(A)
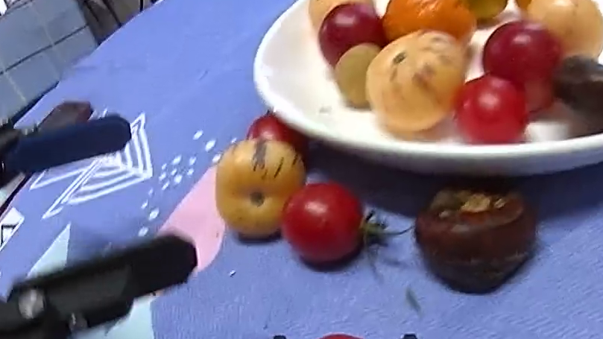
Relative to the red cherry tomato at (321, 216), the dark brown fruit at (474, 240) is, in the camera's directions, 2 inches right, 0 inches down and 1 inch back.
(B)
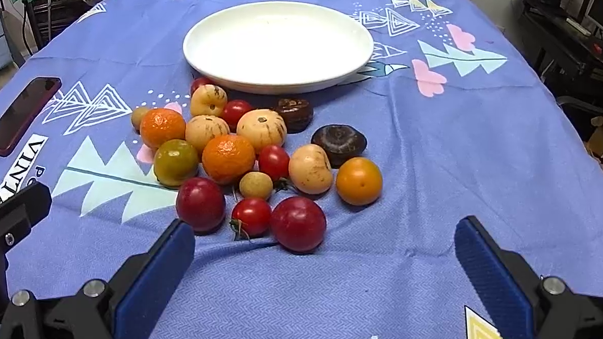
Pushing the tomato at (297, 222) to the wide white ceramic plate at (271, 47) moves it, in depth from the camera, farther
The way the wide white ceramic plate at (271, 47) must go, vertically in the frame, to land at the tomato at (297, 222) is down.
